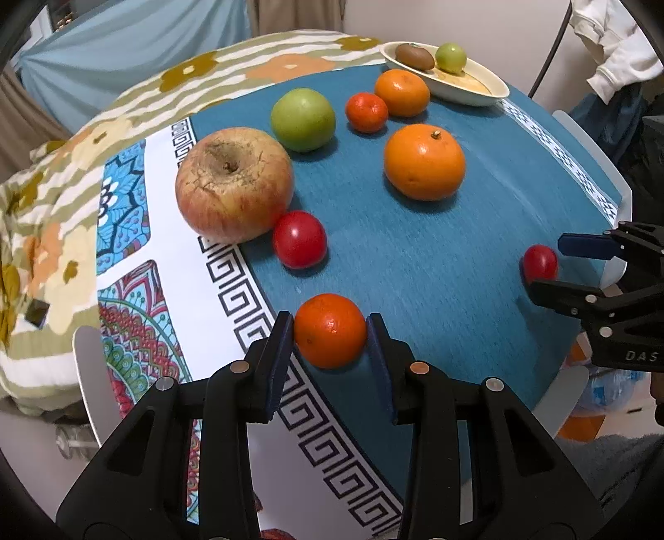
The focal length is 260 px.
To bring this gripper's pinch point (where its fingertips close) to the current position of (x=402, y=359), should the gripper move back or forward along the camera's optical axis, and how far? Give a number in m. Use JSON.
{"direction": "back", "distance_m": 0.048}

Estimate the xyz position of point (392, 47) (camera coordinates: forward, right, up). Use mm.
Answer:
(292, 97, 322)

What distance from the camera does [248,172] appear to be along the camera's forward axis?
0.121 metres

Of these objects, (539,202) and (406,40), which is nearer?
(539,202)

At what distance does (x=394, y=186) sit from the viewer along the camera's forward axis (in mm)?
171

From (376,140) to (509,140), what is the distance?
0.594 ft

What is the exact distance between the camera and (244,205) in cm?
12.0

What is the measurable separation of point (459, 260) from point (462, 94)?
21.4cm

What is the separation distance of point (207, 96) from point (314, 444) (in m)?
0.827

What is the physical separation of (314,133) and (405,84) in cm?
11.3

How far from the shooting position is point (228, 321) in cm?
13.9

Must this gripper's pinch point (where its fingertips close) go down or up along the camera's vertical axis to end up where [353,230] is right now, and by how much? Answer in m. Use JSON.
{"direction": "up", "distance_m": 0.051}

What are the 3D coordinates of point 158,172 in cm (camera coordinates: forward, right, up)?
(20.0, -16.8, 8.0)

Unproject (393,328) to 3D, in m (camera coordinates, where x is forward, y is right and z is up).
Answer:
(0.139, 0.036, -0.042)

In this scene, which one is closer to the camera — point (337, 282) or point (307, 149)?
point (337, 282)

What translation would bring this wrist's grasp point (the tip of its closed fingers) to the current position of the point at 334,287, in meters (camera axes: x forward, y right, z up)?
(0.020, 0.003, 0.016)

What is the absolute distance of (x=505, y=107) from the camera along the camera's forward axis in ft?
0.917

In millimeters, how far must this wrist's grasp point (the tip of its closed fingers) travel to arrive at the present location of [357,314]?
21

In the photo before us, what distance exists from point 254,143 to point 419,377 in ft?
0.444

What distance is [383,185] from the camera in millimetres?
188

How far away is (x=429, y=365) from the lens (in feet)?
0.249

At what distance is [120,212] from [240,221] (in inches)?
6.33

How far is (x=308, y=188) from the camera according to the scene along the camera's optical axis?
186mm

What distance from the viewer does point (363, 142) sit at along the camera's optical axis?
212mm

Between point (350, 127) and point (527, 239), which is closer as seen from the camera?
point (527, 239)

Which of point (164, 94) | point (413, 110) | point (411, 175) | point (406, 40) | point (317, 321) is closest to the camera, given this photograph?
point (317, 321)

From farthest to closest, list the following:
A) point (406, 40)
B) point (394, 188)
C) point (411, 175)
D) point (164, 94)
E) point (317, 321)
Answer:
point (406, 40), point (164, 94), point (394, 188), point (411, 175), point (317, 321)
